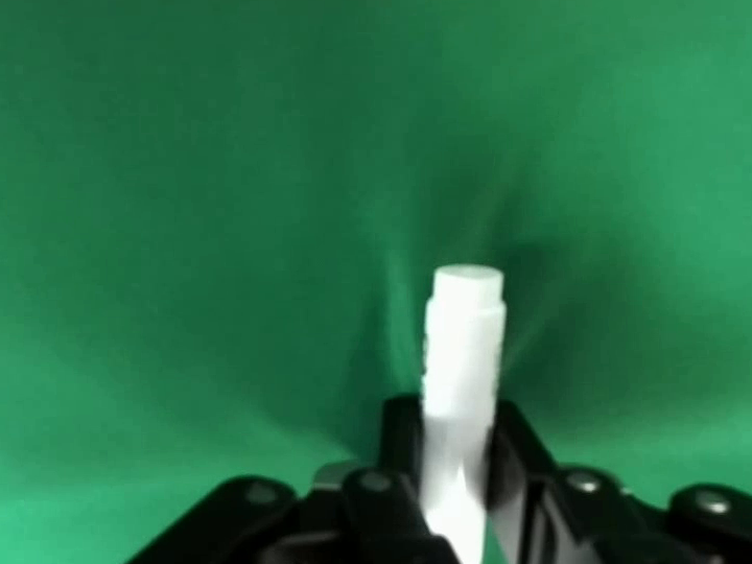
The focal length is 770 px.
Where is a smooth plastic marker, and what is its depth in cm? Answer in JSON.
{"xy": [468, 312], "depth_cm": 14.4}
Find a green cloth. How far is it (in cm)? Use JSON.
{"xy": [54, 218], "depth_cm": 15.2}
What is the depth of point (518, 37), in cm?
14.8
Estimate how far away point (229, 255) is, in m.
0.157
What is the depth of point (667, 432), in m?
0.178
